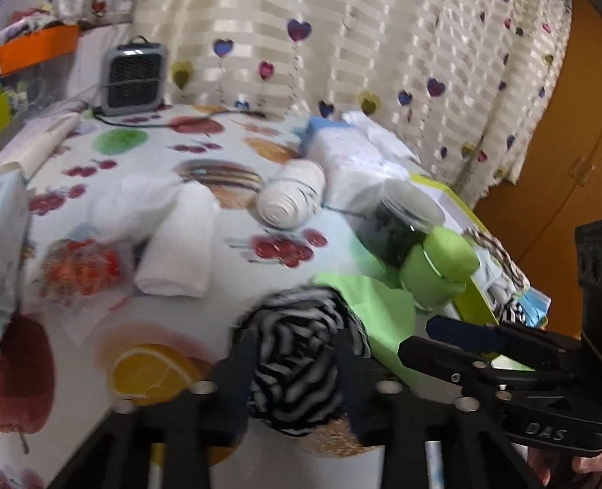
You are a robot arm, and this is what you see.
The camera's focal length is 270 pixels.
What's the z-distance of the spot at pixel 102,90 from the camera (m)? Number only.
0.293
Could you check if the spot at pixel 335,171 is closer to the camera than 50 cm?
Yep
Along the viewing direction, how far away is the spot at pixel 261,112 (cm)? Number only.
49.4
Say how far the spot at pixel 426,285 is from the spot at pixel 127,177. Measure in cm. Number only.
23.2
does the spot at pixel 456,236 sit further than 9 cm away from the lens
Yep
